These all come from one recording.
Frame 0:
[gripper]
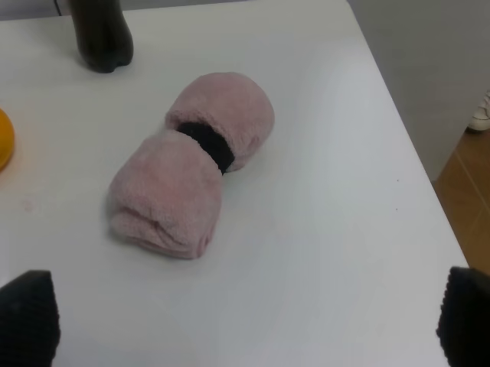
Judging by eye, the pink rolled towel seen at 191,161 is 14.6 inches from the camera.
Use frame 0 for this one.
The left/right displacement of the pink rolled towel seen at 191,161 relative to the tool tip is 1.8 inches left.
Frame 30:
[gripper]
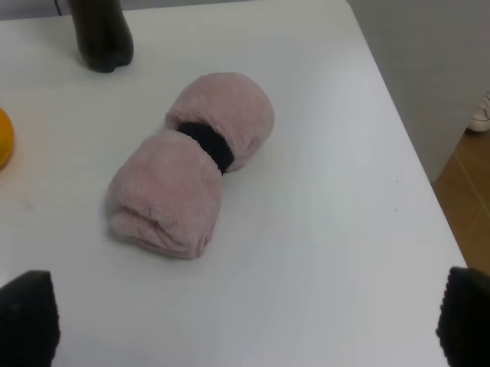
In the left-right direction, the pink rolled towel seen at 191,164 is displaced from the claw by 1.8 inches left.
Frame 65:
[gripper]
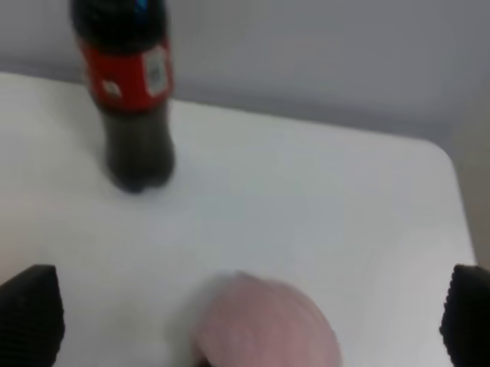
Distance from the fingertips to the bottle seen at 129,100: 9.3 inches.
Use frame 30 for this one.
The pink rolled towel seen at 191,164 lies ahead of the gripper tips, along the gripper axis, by 9.8 inches.
